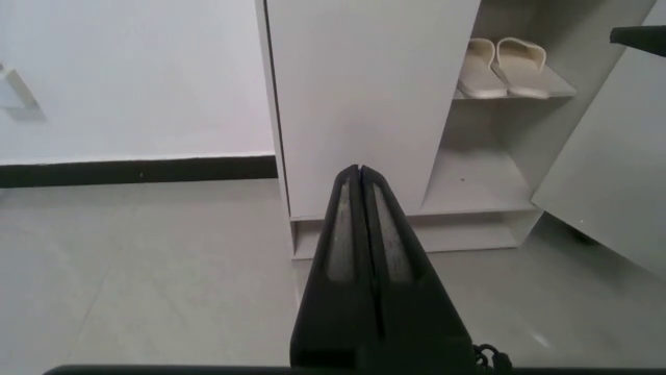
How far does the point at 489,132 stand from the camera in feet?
2.72

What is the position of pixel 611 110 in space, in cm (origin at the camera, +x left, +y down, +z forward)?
(-44.2, -13.0, 51.9)

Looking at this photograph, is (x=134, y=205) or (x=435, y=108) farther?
(x=134, y=205)

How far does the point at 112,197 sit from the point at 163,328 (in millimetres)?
408

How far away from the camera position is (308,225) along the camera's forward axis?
80.3cm

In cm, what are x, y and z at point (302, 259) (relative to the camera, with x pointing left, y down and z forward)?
(6.1, 15.0, 76.9)

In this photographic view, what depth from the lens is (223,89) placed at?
29.90 inches

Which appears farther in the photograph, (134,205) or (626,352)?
(134,205)

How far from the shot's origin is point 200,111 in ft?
2.60

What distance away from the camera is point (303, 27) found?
1.357 feet

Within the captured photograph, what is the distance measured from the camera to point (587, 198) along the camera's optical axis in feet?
1.98

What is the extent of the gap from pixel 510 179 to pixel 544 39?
28.3 centimetres

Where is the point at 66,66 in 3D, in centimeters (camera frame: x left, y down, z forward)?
(55.0, -26.8, 70.4)

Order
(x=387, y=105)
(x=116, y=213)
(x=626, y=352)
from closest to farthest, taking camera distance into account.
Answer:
(x=387, y=105) → (x=626, y=352) → (x=116, y=213)

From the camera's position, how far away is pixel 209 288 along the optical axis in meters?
0.72

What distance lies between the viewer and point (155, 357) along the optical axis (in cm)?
61.8

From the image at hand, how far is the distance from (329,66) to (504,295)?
1.986ft

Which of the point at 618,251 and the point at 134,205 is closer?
the point at 618,251

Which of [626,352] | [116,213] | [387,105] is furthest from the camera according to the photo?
[116,213]

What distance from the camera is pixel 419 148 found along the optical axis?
1.850 feet

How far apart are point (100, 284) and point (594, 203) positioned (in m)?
0.99

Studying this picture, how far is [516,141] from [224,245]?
0.70m

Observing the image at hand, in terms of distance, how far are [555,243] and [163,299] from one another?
2.965 ft
